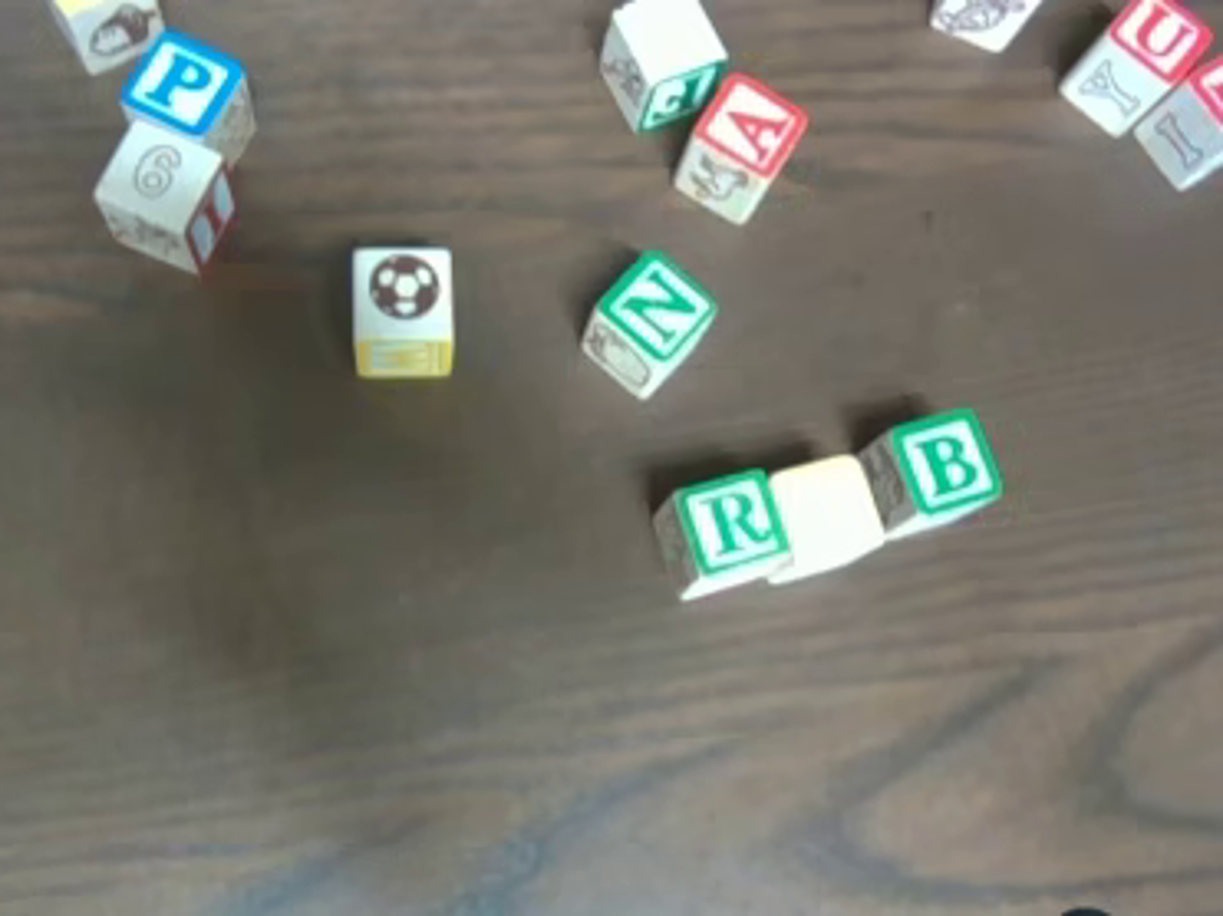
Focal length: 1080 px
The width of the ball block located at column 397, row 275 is 3.0 centimeters.
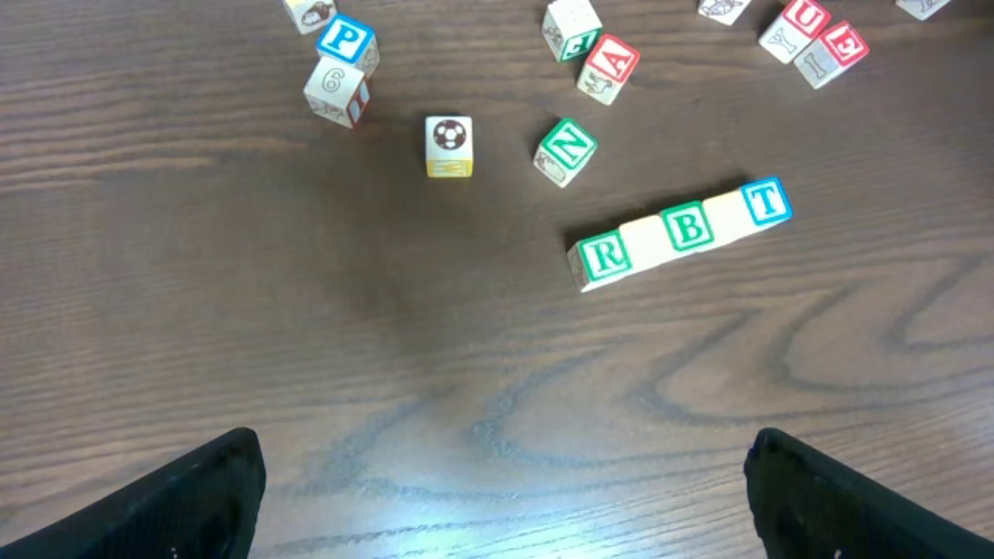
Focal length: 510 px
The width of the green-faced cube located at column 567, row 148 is 3.8 centimeters.
